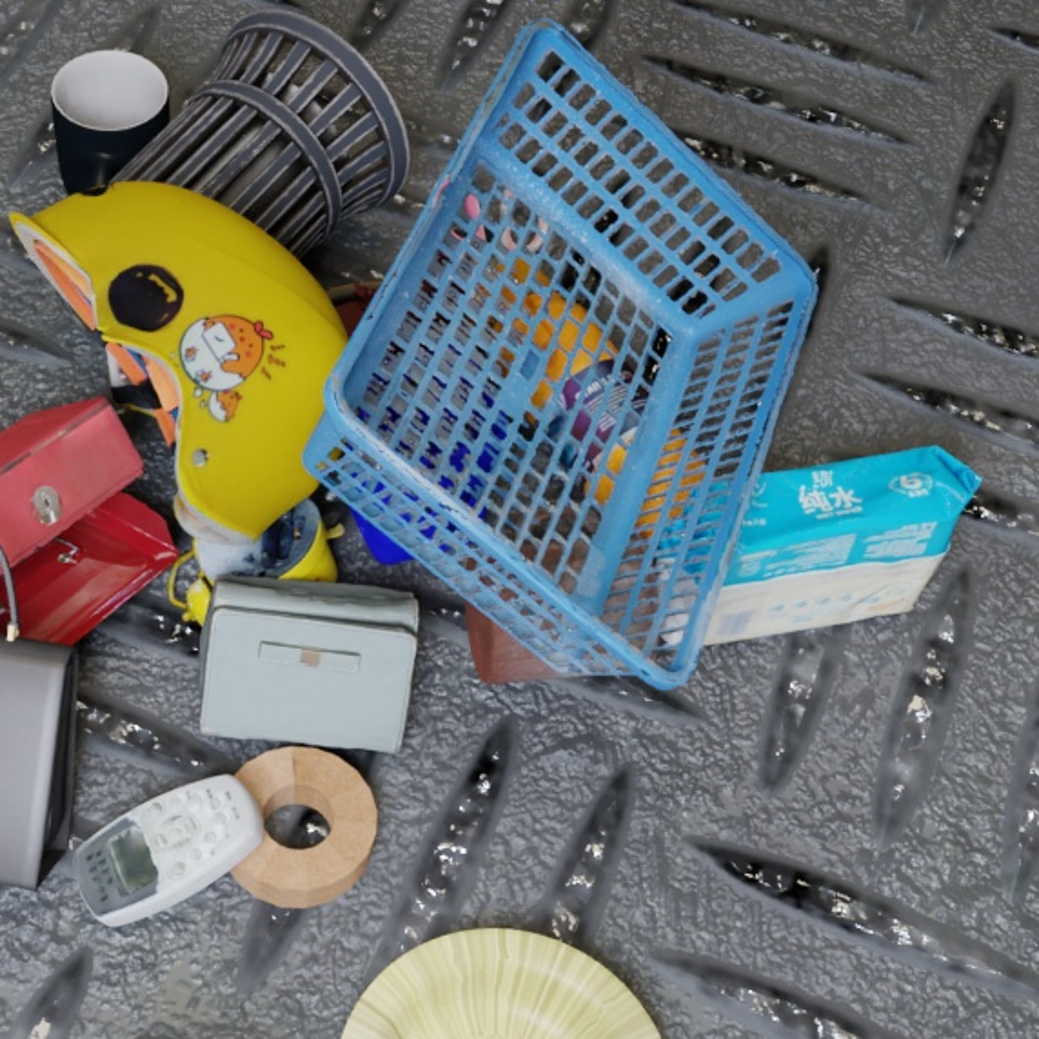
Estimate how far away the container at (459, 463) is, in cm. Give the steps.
Edges: (423, 344), (393, 565)
Physical span parallel to the image plane ≈ 14.5 cm
Span in pixels = √((423 − 393)² + (565 − 344)²) = 223 px
Focal length ≈ 1670 px
Distance from the camera = focal length × physical span / span in pixels = 1670 × 14.5 / 223 = 108.6 cm
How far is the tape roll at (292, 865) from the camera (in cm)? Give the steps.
Edges: (304, 746), (304, 909)
Physical span parallel to the image plane ≈ 9.7 cm
Span in pixels = 909 − 746 = 163 px
Distance from the camera = focal length × physical span / span in pixels = 1670 × 9.7 / 163 = 99.4 cm
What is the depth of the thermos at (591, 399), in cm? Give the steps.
Edges: (503, 288), (674, 519)
Physical span parallel to the image plane ≈ 19.4 cm
Span in pixels = √((674 − 503)² + (519 − 288)²) = 287 px
Distance from the camera = focal length × physical span / span in pixels = 1670 × 19.4 / 287 = 112.9 cm
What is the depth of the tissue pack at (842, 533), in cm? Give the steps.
Edges: (705, 641), (979, 478)
Physical span parallel to the image plane ≈ 20.3 cm
Span in pixels = √((979 − 705)² + (641 − 478)²) = 319 px
Distance from the camera = focal length × physical span / span in pixels = 1670 × 20.3 / 319 = 106.3 cm
